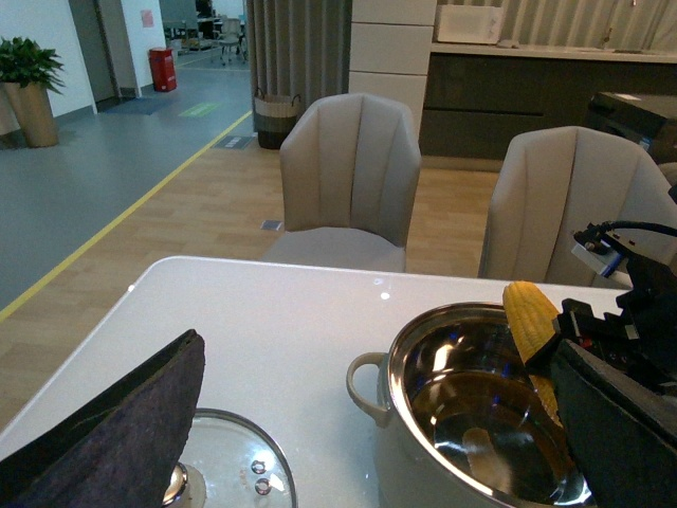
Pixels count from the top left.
Relative to the gripper, the corn at column 529, row 318 is on the right.
The fingertips will meet the pot at column 398, row 466 after a gripper-frame move of 2 inches right, 11 inches down and 6 inches forward.
The forward distance from the fingertips along the tool axis to the corn at column 529, row 318 is 8 inches.
